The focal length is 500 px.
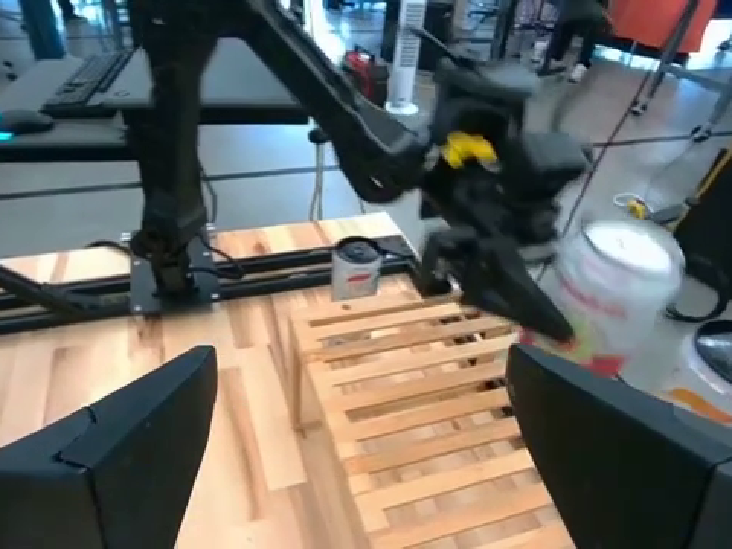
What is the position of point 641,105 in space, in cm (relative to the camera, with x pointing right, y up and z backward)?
(231.5, 142.7, -437.3)

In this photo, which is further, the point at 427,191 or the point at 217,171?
the point at 217,171

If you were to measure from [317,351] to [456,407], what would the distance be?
0.124 meters

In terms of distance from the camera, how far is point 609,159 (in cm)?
344.8

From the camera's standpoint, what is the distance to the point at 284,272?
76.5 centimetres

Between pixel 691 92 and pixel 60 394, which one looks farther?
pixel 691 92

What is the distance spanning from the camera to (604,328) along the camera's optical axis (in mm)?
306

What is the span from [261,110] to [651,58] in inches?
193.59

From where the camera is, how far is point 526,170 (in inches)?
13.89

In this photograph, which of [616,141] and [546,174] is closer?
[546,174]

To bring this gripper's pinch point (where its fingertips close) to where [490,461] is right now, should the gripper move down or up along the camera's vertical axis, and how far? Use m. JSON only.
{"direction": "down", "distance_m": 0.116}

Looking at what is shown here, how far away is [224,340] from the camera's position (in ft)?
2.133

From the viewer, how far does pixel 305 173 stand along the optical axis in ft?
9.410

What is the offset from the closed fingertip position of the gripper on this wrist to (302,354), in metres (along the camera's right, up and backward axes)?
(-0.056, -0.050, -0.314)

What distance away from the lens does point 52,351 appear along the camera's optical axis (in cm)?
60.1

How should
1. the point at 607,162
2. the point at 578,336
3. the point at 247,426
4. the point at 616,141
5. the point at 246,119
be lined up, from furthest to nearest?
1. the point at 616,141
2. the point at 607,162
3. the point at 246,119
4. the point at 247,426
5. the point at 578,336

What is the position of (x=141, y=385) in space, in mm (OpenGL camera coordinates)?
(-38, -19, -80)

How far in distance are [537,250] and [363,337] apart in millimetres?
168

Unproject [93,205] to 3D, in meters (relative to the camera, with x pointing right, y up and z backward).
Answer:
(-1.401, 0.357, -2.398)

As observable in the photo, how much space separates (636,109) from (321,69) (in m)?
4.643

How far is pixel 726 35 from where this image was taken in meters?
4.403

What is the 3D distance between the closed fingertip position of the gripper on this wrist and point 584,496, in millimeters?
47

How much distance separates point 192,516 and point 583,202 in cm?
290.5

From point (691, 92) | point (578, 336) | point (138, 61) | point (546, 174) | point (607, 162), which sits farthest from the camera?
point (691, 92)

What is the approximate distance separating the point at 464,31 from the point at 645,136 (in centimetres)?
215.6

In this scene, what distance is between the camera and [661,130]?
156.57 inches

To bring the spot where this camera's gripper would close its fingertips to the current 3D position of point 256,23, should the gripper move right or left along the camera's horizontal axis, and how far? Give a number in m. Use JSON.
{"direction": "left", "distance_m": 0.096}
